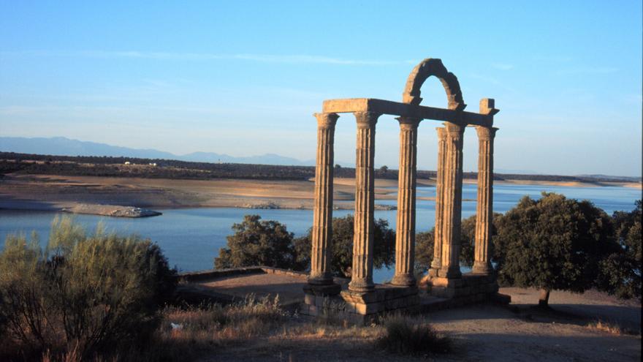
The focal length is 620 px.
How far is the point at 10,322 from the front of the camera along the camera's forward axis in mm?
9391

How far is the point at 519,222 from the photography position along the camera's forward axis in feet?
72.6

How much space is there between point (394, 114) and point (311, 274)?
13.6 ft

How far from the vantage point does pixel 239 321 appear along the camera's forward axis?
12500 mm

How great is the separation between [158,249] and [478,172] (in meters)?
9.42

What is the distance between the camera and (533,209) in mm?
22156

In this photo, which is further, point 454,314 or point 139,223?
point 139,223

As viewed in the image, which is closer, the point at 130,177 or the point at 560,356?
the point at 560,356

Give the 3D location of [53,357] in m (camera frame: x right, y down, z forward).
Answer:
(-3.85, 2.54, 8.97)

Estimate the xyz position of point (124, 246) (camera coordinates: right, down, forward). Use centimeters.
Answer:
(-320, 107, 1015)

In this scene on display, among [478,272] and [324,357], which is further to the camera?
[478,272]

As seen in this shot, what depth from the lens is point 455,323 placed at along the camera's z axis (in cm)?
1419

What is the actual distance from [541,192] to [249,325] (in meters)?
16.0

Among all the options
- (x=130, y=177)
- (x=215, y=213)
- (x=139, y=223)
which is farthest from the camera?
(x=130, y=177)

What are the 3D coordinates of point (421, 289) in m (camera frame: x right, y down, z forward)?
(2.73, 2.96, 17.06)

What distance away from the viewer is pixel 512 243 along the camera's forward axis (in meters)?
21.9

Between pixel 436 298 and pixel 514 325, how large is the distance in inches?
85.7

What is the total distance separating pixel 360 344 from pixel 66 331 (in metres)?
4.83

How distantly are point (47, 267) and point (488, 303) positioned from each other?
1198 centimetres

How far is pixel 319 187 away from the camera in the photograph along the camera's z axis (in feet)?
46.5

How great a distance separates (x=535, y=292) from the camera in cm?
2753

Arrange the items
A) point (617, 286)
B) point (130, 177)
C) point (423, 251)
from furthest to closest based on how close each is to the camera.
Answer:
1. point (130, 177)
2. point (423, 251)
3. point (617, 286)

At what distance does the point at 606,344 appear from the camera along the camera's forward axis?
1293 cm
